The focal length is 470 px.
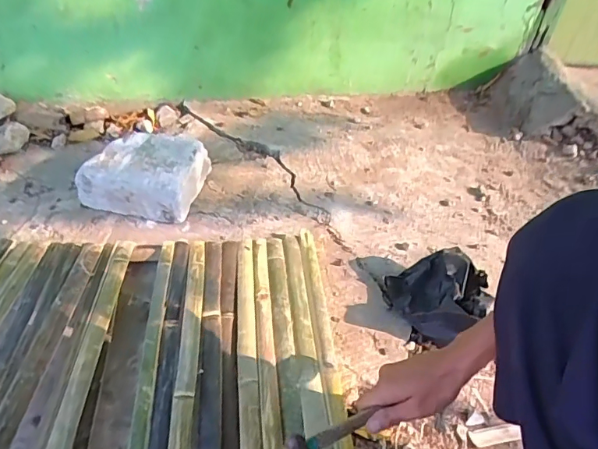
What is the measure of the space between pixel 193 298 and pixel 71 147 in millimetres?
656

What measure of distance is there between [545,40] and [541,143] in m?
0.349

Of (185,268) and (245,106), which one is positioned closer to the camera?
(185,268)

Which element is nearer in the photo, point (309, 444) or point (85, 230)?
point (309, 444)

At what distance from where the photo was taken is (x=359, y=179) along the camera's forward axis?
1165mm

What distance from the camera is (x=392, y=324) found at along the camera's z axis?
2.735 ft

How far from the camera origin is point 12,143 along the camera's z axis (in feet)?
3.919

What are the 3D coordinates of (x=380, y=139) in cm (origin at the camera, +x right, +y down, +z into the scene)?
(22.3, -23.2, 127.9)

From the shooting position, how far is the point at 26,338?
752 mm

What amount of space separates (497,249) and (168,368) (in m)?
0.716

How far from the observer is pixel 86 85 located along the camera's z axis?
1340 millimetres

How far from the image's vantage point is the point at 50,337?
0.734 meters

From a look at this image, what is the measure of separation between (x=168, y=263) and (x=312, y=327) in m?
0.296

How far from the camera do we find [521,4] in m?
1.261

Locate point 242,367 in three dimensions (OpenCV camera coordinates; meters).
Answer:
(-0.086, 0.220, 0.725)

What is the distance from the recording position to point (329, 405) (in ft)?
2.255

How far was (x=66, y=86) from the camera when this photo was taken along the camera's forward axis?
132.8 cm

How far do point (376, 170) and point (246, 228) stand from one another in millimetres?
377

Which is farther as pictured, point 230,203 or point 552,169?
point 552,169

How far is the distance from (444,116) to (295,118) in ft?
1.408

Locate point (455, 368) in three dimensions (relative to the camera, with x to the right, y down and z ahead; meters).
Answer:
(0.185, 0.170, 0.548)

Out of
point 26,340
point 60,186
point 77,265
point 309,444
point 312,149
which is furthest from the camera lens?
point 312,149

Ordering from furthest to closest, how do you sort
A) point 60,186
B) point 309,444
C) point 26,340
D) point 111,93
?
point 111,93, point 60,186, point 26,340, point 309,444
